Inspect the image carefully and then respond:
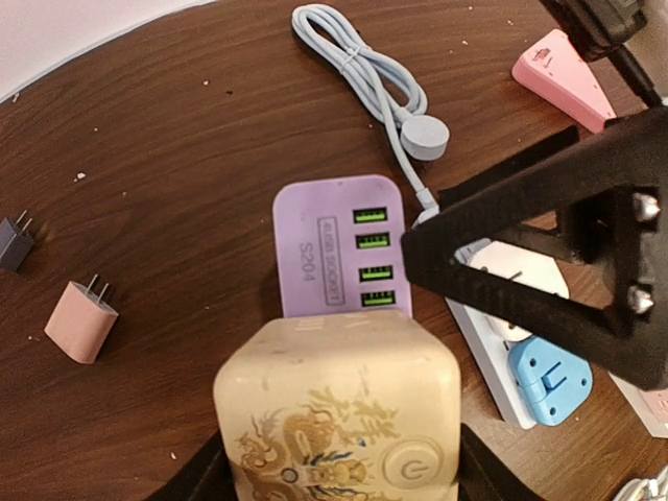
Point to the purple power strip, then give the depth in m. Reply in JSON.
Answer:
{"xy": [334, 245], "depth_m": 0.129}

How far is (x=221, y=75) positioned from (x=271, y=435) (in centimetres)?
31.0

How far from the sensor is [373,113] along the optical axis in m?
0.277

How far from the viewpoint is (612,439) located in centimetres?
23.6

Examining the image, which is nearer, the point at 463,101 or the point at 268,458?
the point at 268,458

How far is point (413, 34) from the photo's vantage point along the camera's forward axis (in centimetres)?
32.1

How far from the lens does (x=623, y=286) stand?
2.69 inches

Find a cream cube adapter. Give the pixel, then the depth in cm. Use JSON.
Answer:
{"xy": [334, 402], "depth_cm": 7.0}

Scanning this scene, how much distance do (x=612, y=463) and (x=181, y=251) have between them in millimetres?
425

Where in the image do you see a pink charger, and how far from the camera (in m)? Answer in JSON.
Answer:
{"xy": [81, 321], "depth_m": 0.187}

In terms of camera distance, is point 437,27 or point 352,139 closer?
point 352,139

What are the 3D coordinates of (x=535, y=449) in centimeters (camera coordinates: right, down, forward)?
(15.6, 15.3, 22.8)

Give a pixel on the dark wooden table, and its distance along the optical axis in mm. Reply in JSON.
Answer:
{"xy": [188, 136], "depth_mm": 259}

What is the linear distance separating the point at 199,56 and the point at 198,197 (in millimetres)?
157

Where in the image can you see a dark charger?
(15, 242)

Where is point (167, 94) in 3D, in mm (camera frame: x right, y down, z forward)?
(-160, -151, 268)

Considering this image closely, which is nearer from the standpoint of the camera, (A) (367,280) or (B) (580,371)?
(A) (367,280)

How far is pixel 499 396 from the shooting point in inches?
8.77

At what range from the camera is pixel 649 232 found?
0.061m

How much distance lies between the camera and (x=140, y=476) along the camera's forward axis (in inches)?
7.48

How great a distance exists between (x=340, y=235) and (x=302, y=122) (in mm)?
182

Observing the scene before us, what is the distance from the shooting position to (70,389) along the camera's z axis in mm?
197
